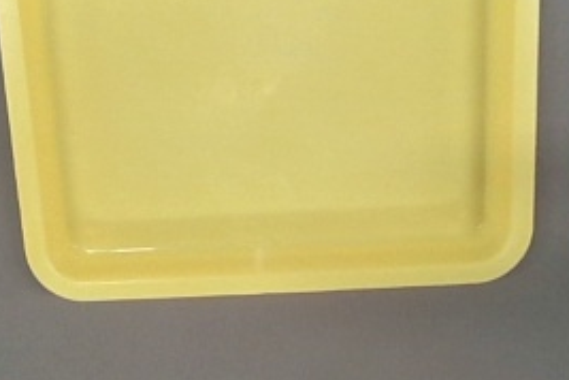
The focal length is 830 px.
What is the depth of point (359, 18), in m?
0.533
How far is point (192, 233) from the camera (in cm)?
57.0
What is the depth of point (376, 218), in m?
0.564
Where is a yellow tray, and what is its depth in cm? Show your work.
Location: (9, 73)
Endpoints: (6, 95), (539, 69)
Span in the image = √((539 − 6)² + (95 − 69)²) = 534 px
Actual span ≈ 33.8 cm
Distance from the camera = focal length × actual span ÷ span in the image = 830 × 33.8 ÷ 534 = 52.5 cm
